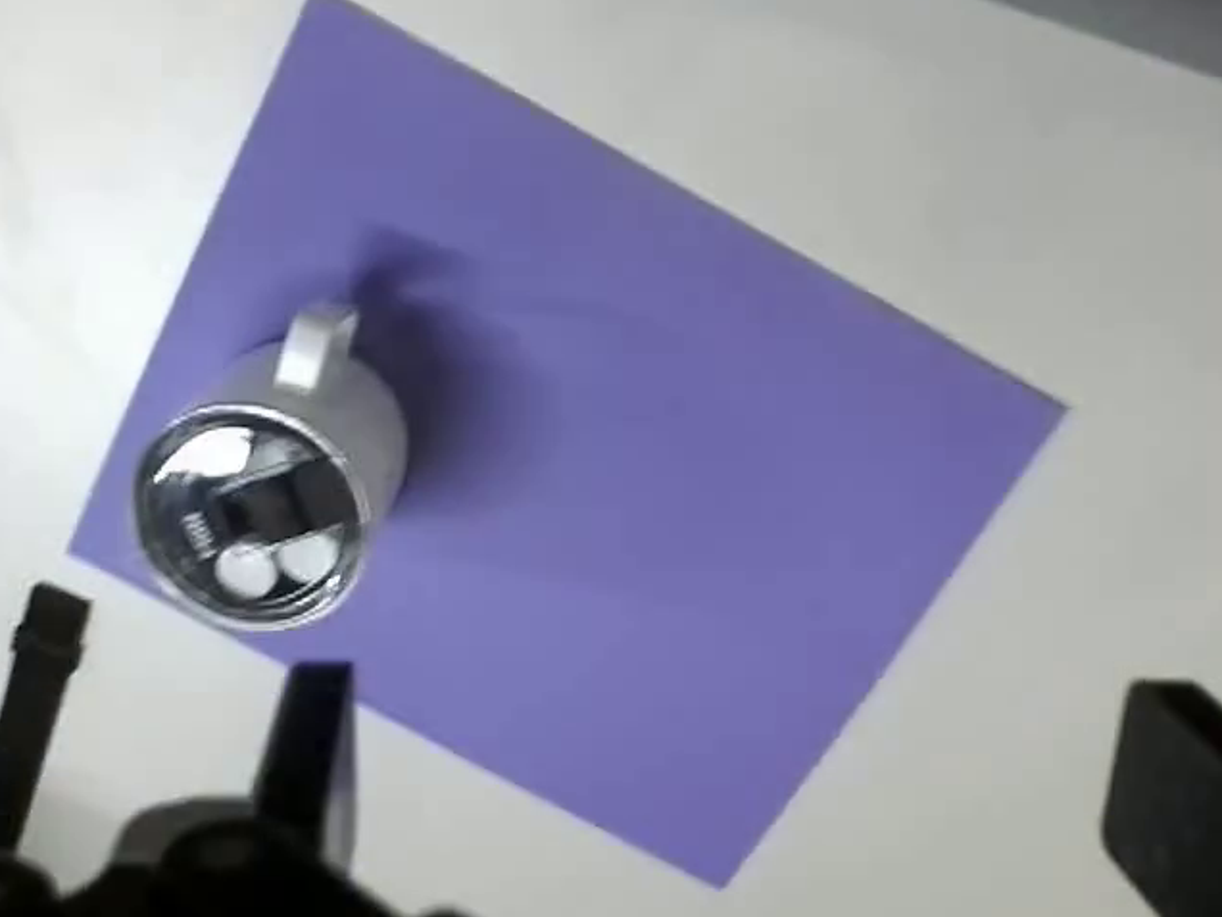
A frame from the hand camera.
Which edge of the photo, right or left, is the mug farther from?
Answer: right
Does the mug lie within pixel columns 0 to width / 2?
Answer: yes
